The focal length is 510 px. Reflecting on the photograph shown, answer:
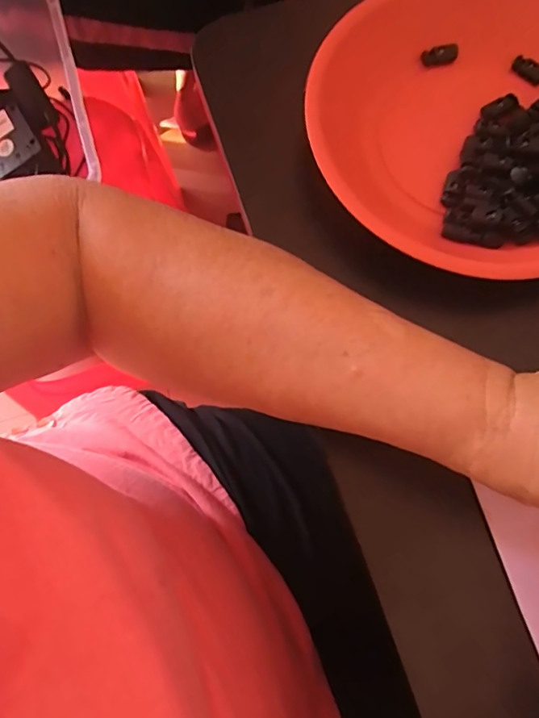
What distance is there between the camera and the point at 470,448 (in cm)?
18.6

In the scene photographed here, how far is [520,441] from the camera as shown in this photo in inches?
6.94

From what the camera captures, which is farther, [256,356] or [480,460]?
[256,356]

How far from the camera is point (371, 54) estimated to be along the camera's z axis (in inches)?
11.97

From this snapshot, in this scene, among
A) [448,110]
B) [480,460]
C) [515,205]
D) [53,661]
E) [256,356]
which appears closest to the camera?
[53,661]

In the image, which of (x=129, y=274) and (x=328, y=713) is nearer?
(x=129, y=274)

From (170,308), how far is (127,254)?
0.106ft

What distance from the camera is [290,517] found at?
37.8 cm

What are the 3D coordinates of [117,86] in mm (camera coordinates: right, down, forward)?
(-313, -560, 1044)

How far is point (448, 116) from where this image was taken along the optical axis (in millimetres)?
314

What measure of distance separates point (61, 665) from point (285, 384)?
0.406 feet

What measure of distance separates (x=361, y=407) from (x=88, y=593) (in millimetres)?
118

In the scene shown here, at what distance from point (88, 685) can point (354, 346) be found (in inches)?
5.79

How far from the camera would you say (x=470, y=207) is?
0.27 m

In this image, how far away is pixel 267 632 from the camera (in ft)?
1.01

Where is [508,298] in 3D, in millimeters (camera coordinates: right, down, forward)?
(139, -35, 295)

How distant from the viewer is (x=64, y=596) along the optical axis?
165mm

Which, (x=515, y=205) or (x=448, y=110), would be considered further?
(x=448, y=110)

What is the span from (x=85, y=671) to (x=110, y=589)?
25mm

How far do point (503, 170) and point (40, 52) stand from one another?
0.67 meters

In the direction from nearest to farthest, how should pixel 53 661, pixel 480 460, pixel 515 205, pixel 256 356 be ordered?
pixel 53 661, pixel 480 460, pixel 256 356, pixel 515 205

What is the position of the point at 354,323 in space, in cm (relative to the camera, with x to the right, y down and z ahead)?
(3.5, -1.5, 20.9)

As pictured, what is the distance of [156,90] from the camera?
123.3 centimetres
